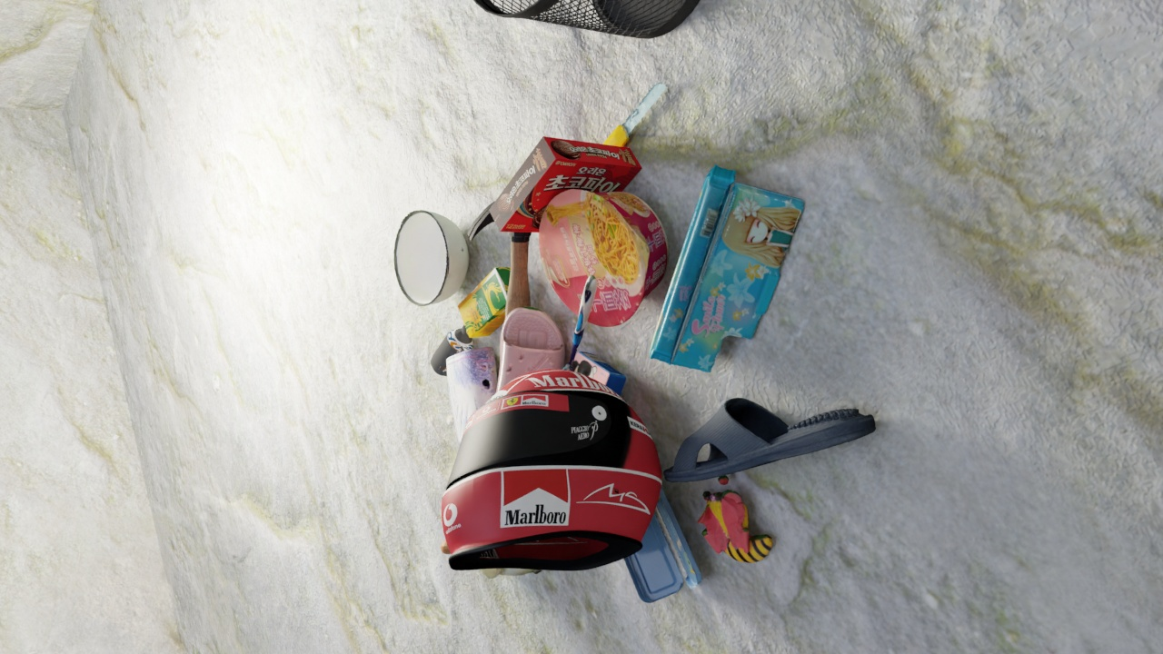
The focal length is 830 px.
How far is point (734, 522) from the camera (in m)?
0.962
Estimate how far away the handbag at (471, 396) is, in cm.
127.6
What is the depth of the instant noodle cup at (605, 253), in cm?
105.1
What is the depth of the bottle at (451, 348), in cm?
135.5
